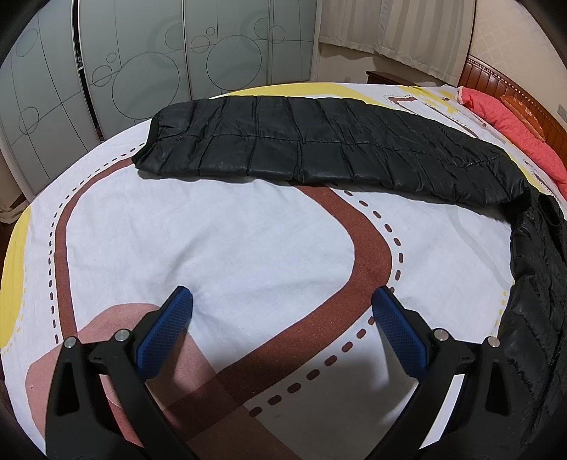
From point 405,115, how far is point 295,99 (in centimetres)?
15.3

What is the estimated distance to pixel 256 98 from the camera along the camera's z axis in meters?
0.23

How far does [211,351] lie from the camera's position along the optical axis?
86 mm

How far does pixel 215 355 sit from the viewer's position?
85mm

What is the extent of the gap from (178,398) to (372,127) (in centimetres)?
26.9

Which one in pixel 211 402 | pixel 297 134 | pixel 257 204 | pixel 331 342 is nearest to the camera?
pixel 211 402

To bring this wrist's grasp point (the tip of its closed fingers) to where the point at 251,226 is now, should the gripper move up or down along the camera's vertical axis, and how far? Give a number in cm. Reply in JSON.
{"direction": "up", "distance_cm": 3.7}

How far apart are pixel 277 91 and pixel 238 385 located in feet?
1.21

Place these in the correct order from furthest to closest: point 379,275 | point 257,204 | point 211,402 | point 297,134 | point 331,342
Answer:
point 297,134 > point 257,204 > point 379,275 > point 331,342 > point 211,402

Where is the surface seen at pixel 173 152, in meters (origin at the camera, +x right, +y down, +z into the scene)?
(-0.093, -0.066, 0.161)

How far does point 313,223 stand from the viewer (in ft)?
0.45

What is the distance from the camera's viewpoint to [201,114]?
0.656 ft

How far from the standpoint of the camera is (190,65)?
118.7 centimetres

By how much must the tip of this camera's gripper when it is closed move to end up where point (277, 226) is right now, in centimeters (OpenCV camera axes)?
(-0.3, -3.6, 0.2)

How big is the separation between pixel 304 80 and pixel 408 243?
2.47m

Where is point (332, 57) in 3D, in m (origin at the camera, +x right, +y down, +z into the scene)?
(0.506, -1.770, 1.679)

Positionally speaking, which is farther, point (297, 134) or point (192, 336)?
point (297, 134)

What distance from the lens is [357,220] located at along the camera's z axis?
13.9cm

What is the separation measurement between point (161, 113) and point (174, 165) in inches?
3.98

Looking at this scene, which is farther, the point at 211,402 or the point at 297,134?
the point at 297,134

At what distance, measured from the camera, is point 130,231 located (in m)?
0.12

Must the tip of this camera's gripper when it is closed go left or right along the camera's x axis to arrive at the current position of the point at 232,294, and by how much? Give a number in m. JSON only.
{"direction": "left", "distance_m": 0.025}

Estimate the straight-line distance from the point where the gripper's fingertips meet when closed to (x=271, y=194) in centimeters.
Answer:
6.3

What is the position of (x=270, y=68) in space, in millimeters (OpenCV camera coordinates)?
(-115, -1513, 1645)

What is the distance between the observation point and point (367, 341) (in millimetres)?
92

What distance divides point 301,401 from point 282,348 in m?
0.03

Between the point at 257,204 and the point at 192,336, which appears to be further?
the point at 257,204
